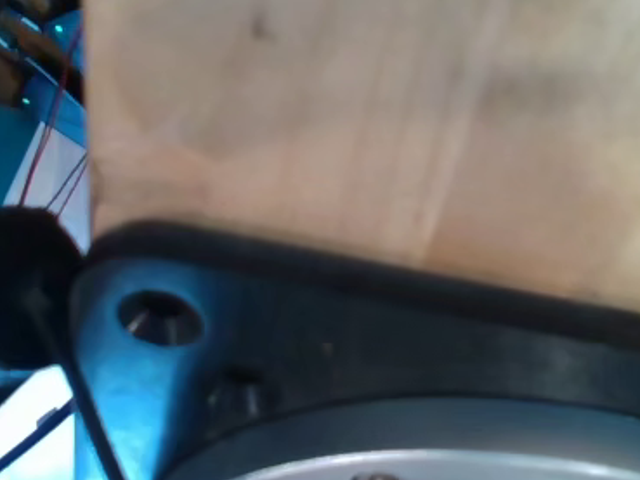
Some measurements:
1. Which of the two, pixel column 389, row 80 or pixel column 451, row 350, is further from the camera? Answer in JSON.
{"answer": "pixel column 451, row 350"}
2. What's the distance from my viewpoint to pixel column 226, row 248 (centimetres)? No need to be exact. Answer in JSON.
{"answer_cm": 13}
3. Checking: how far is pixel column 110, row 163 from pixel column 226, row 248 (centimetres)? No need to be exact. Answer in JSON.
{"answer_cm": 2}
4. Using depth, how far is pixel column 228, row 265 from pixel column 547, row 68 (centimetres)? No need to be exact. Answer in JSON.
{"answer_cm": 5}
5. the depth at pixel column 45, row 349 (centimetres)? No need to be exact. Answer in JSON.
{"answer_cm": 15}
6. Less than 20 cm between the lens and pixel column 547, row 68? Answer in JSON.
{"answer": true}
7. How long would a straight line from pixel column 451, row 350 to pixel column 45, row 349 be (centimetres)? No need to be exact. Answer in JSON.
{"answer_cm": 6}
